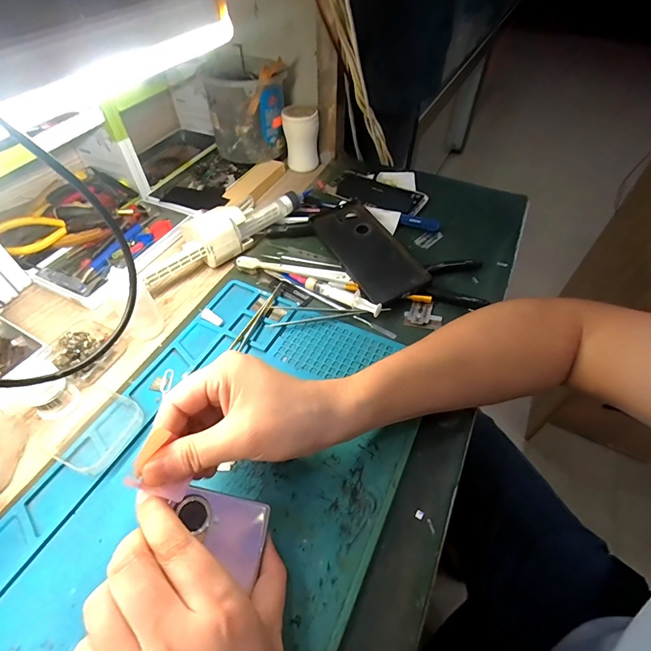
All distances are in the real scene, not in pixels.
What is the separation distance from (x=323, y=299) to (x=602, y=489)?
1105 mm

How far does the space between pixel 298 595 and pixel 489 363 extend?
0.208 meters

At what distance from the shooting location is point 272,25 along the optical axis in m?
0.514

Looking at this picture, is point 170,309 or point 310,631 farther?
point 170,309

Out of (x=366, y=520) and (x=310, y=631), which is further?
(x=366, y=520)

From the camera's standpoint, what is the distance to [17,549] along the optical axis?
25.7cm

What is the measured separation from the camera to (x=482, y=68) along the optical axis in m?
1.512

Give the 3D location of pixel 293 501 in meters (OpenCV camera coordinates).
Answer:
(-0.024, 0.132, 0.281)

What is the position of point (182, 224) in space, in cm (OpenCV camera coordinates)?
(-17.6, -12.4, 45.7)

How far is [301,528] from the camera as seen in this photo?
26.9 centimetres

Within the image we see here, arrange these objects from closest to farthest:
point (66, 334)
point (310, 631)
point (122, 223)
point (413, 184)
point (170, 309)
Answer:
point (310, 631), point (66, 334), point (170, 309), point (122, 223), point (413, 184)

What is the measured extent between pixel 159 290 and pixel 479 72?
5.780 ft

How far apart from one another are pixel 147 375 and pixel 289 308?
0.153 meters

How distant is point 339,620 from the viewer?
0.774 ft

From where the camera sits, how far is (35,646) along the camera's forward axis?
22.8cm

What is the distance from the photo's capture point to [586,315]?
0.298 metres

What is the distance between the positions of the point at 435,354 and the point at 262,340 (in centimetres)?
17.3

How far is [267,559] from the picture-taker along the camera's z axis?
24.2 centimetres

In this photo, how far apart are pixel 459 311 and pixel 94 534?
1.234ft

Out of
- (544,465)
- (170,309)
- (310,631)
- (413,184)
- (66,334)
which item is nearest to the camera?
(310,631)

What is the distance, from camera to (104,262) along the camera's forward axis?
1.493 ft

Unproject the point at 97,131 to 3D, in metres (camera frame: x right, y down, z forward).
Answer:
(-0.287, -0.244, 0.469)
